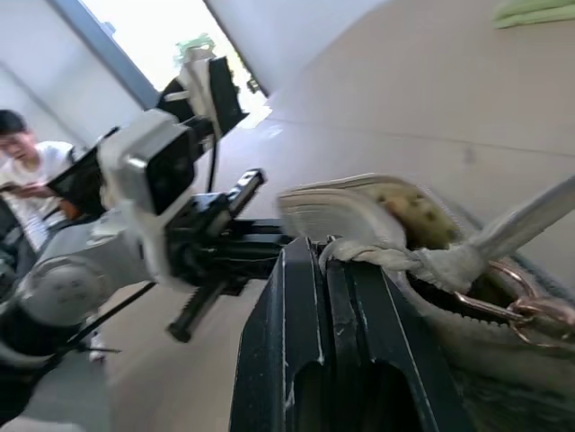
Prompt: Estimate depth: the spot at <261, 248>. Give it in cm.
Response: about 18.2 centimetres

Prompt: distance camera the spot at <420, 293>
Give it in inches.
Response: about 3.0 inches

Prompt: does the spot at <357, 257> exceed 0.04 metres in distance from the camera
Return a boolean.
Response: true

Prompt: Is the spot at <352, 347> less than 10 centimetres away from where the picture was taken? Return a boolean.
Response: true

